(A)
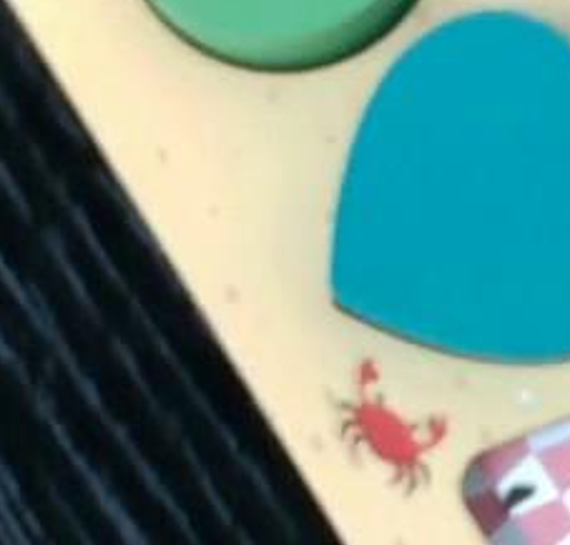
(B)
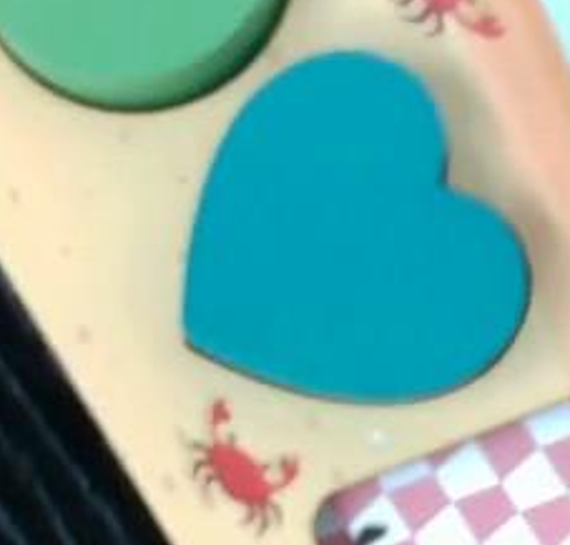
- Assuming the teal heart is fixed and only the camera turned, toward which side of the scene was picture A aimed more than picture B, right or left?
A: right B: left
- B
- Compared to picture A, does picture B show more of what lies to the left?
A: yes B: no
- B
